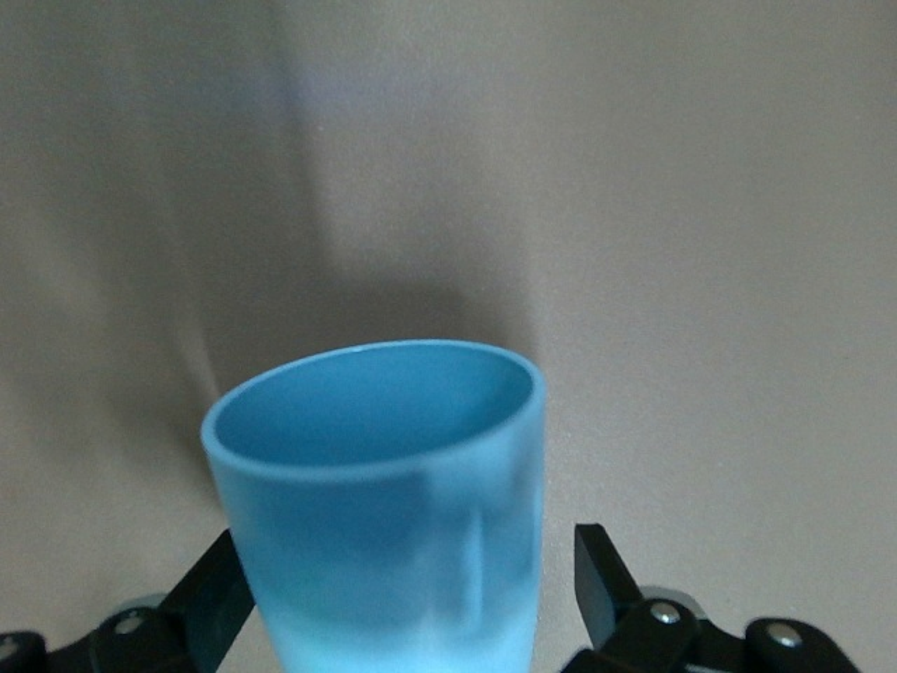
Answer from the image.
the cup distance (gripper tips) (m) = 0.06
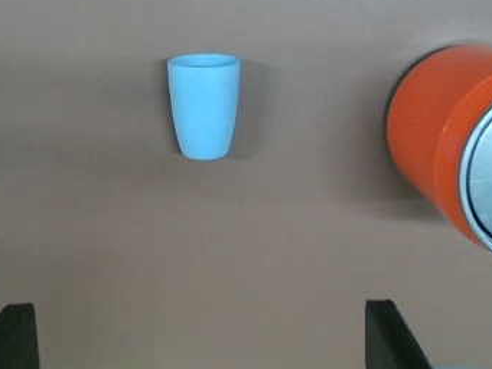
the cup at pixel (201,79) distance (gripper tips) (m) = 0.43
